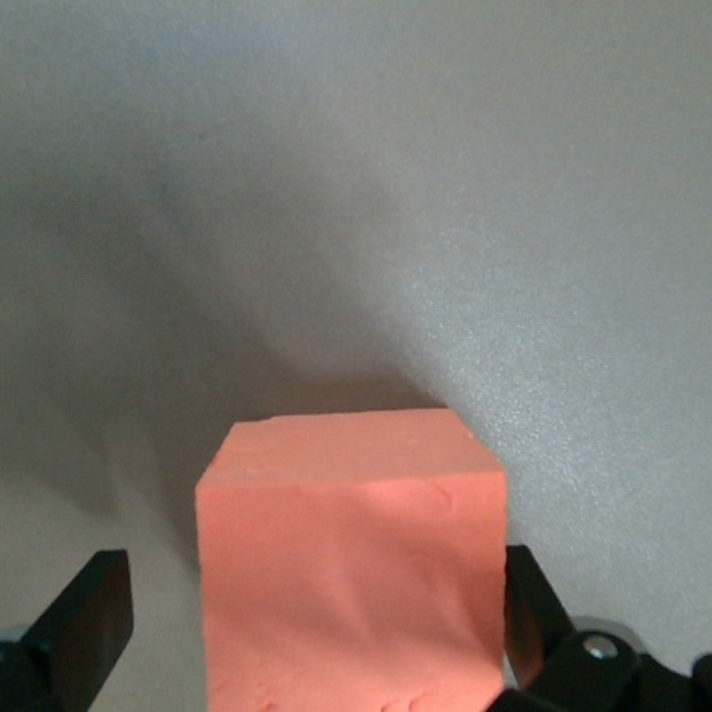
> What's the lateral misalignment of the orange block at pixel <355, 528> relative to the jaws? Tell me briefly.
It comes to 10mm right.
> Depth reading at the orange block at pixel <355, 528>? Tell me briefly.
Somewhere near 117mm.
